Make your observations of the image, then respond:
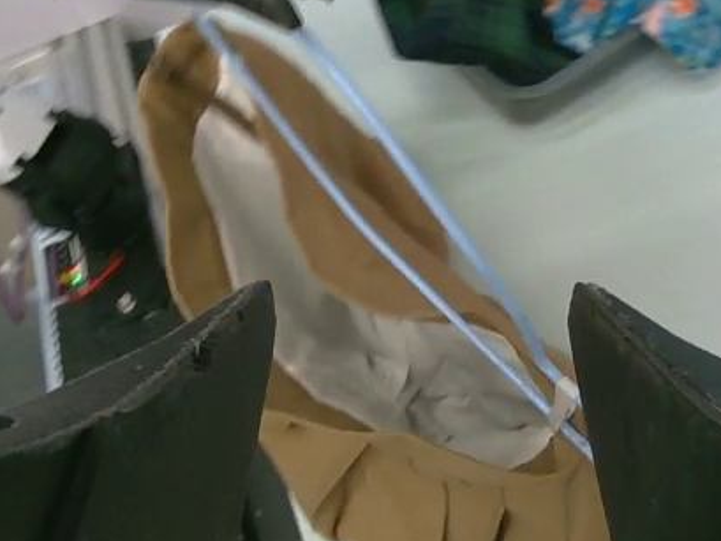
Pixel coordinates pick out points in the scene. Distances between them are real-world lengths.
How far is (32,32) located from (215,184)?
0.581 m

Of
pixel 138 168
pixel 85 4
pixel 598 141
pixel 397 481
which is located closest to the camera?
pixel 397 481

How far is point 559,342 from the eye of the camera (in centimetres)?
55.0

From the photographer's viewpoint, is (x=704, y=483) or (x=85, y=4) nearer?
(x=704, y=483)

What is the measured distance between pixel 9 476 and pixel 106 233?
622mm

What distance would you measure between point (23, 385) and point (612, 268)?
1.710 feet

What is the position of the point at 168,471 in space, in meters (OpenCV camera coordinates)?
(-0.025, 0.026, 0.094)

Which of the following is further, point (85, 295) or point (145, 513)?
point (85, 295)

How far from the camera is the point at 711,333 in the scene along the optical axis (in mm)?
525

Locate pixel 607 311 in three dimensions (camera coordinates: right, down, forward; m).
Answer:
(0.043, 0.007, 0.118)

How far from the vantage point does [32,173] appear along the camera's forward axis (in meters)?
0.553

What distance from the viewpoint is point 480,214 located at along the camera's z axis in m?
0.618

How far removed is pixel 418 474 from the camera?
0.495 meters

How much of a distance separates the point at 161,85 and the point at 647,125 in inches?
17.86

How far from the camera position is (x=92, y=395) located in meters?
0.090

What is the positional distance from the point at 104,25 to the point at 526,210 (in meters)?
0.568

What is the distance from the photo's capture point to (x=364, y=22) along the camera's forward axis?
0.761 metres

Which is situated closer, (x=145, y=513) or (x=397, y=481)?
(x=145, y=513)

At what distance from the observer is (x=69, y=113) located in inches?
22.67

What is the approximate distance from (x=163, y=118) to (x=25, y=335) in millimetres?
372

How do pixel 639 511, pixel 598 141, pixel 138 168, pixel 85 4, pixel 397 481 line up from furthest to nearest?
pixel 85 4
pixel 138 168
pixel 598 141
pixel 397 481
pixel 639 511

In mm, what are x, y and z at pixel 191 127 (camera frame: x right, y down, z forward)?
(-93, -80, 387)

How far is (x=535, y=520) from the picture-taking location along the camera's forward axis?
18.13 inches
